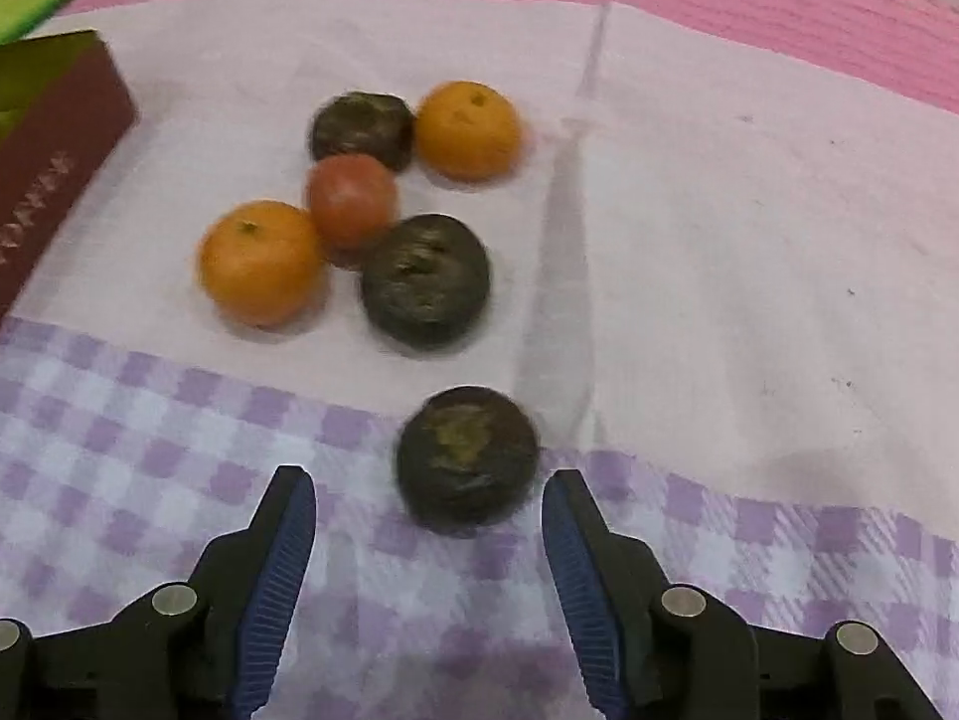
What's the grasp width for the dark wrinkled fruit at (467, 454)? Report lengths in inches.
Approximately 1.4 in.
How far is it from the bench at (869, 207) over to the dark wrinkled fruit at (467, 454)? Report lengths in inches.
About 7.8 in apart.
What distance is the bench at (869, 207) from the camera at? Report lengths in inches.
7.9 in from the camera.
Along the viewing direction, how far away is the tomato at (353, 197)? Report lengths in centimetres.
The camera is 18.9 cm from the tomato at (353, 197).
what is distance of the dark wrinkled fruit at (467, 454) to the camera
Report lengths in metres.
It's 0.142 m away.
